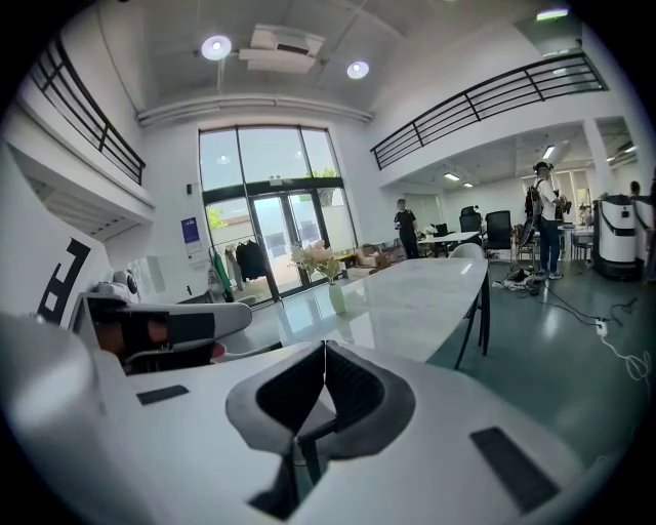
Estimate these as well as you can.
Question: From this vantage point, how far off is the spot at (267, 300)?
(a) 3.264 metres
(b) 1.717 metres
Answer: a

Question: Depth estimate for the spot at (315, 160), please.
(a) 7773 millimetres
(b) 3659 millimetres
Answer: b

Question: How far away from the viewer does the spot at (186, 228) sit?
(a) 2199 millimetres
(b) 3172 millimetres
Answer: a

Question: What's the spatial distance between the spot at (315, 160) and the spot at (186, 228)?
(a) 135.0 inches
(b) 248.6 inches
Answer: a

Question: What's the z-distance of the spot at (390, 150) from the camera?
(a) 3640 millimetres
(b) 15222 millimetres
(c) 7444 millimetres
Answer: a

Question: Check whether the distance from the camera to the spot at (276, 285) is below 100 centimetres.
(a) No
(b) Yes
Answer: a

